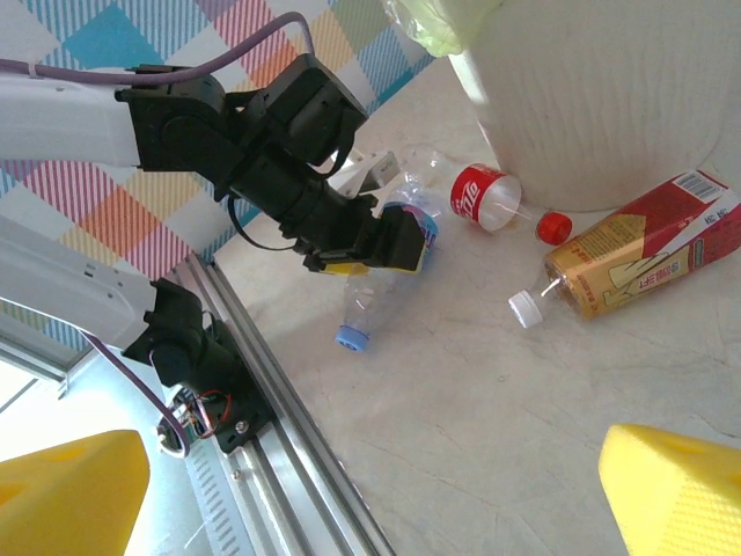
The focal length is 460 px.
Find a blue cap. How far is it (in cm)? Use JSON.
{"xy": [352, 337], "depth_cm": 46.0}
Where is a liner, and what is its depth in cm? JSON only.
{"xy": [446, 29], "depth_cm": 35.2}
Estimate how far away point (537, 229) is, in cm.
43.4
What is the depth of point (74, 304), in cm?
40.1
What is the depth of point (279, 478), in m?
0.448
